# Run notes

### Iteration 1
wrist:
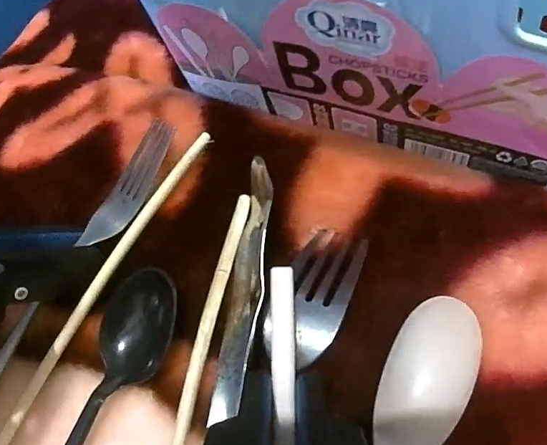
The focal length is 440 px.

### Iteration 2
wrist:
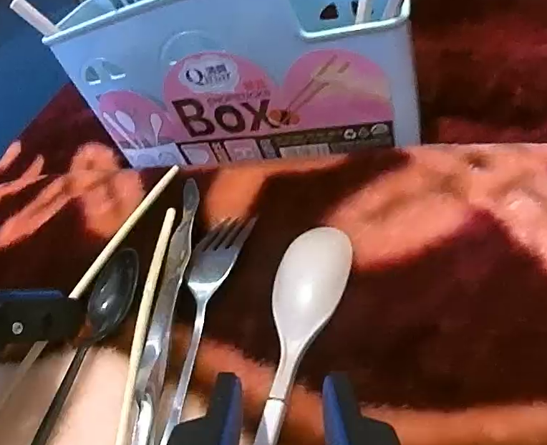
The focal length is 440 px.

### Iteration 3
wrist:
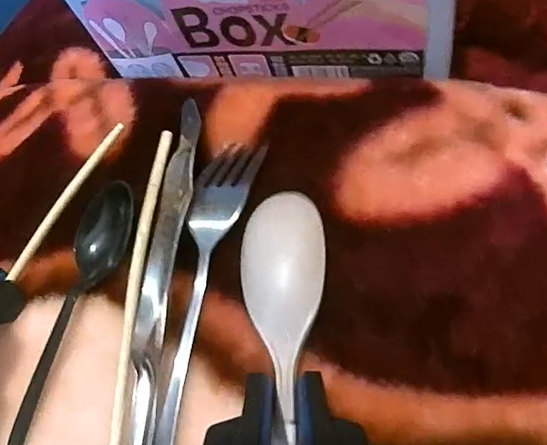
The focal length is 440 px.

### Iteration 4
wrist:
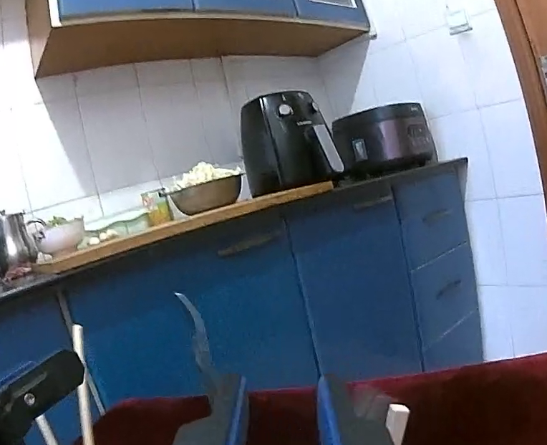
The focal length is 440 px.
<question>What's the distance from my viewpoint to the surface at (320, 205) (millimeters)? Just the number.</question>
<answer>973</answer>
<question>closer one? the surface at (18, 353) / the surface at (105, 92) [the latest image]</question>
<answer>surface at (18, 353)</answer>
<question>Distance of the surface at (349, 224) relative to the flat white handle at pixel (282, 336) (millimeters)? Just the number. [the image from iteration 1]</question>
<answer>51</answer>
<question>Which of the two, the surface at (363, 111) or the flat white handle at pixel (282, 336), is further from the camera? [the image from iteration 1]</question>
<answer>surface at (363, 111)</answer>
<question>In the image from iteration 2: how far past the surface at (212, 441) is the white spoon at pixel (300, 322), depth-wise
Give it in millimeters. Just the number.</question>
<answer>66</answer>
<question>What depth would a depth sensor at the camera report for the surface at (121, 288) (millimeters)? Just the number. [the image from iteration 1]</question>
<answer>145</answer>
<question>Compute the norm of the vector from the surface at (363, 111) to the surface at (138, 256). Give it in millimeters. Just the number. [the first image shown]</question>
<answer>100</answer>
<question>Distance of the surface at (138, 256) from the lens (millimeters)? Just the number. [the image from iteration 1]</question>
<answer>161</answer>
